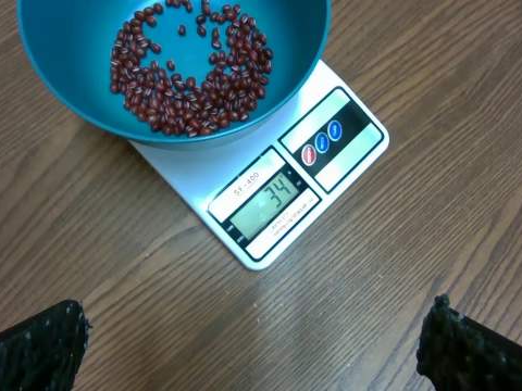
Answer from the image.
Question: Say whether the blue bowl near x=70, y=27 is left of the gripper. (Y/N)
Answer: Y

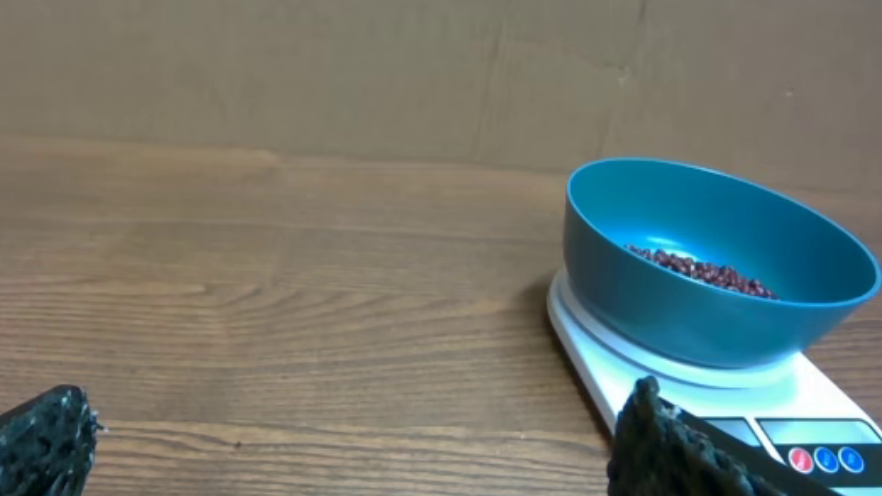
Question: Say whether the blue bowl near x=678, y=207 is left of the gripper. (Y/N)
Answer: N

